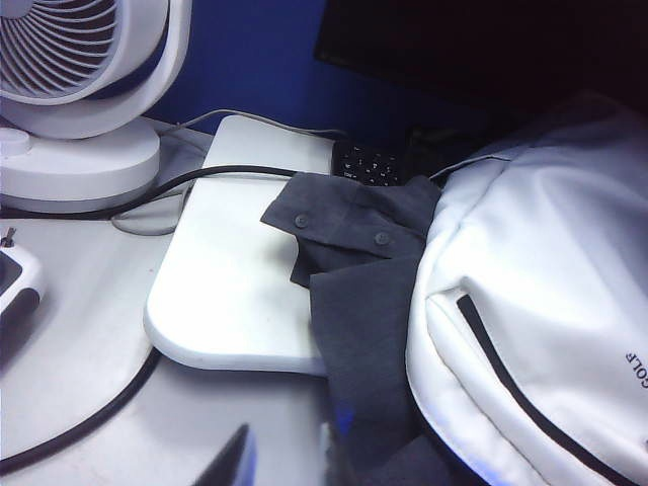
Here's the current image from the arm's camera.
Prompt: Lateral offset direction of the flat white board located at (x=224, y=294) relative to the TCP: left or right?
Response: Looks like left.

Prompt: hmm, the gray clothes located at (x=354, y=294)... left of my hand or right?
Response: right

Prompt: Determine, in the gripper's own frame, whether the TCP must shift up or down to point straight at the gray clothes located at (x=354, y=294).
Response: It's down in the gripper's frame.

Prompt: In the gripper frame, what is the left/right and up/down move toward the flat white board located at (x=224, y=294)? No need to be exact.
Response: Shift 8 centimeters left and 13 centimeters down.

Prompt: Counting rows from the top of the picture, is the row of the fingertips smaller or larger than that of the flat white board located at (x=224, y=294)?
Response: The row number is larger for the fingertips.

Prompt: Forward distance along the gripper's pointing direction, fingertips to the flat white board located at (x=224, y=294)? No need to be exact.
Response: 23 centimeters.

